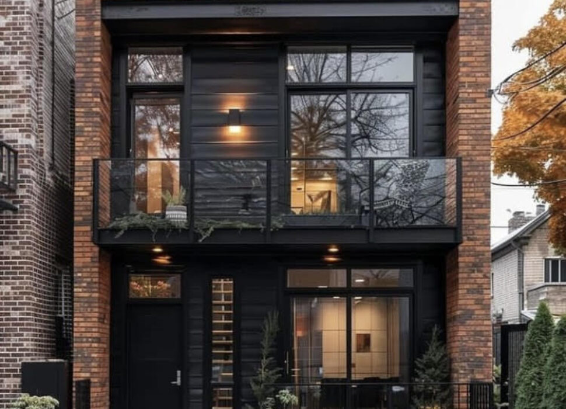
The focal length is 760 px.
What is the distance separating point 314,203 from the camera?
11.0m

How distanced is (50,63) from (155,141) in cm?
209

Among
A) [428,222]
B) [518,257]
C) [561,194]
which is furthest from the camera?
[518,257]

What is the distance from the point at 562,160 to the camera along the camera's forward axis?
18125 mm

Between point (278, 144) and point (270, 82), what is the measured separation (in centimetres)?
96

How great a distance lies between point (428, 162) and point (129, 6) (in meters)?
4.96

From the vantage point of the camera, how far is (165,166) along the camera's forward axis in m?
11.1

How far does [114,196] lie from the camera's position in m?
11.1

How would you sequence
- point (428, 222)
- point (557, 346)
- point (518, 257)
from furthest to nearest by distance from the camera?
point (518, 257) → point (428, 222) → point (557, 346)

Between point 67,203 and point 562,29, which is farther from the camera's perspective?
point 562,29

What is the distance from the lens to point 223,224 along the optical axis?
10.9 m

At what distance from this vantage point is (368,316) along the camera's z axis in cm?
1159

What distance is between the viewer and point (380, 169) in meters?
11.0

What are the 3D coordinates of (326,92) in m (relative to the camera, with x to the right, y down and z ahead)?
(0.67, -1.74, 11.78)

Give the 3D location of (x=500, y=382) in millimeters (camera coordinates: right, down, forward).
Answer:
(3442, 2823, 12055)

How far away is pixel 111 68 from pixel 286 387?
18.2ft

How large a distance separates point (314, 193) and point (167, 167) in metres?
2.18

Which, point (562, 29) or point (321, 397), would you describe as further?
point (562, 29)

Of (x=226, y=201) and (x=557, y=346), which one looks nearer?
(x=557, y=346)

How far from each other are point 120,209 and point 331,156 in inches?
128

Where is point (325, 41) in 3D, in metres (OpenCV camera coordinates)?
(0.65, -2.51, 11.77)

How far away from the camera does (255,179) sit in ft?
36.3

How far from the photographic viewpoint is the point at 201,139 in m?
11.8
